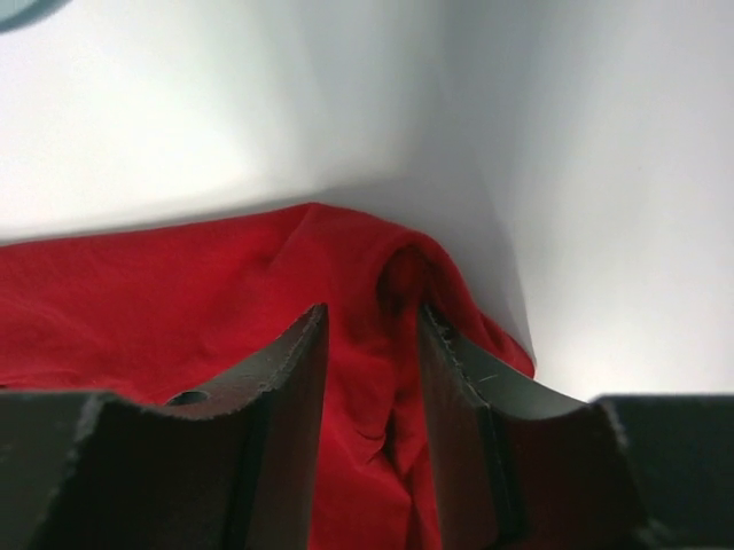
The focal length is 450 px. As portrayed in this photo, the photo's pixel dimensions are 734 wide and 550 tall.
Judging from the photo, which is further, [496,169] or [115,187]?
[115,187]

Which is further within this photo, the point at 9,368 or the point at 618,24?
the point at 9,368

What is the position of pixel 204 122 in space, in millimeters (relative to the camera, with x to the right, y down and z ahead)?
(-72, -75, 187)

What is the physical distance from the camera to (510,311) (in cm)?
17.9

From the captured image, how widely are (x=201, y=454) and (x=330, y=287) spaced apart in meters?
0.115

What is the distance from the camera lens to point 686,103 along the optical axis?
0.416ft

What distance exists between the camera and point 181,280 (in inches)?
7.50

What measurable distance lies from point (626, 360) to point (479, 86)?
0.117 meters

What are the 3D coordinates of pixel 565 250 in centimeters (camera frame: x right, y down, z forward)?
(7.2, -1.6, 16.0)

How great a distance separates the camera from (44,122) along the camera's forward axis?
21.9 centimetres

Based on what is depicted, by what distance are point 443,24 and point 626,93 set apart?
0.063 meters

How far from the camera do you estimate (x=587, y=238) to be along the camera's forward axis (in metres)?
0.155

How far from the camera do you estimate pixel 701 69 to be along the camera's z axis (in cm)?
12.2

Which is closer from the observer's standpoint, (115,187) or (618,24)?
(618,24)

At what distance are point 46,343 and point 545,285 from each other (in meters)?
0.234

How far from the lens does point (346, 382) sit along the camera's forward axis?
0.179m

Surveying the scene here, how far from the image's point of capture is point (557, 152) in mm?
147

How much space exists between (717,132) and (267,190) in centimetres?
16.4

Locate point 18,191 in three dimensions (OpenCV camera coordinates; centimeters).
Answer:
(-20.1, -6.0, 24.5)

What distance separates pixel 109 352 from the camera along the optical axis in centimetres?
21.0

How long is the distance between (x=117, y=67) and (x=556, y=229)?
197mm
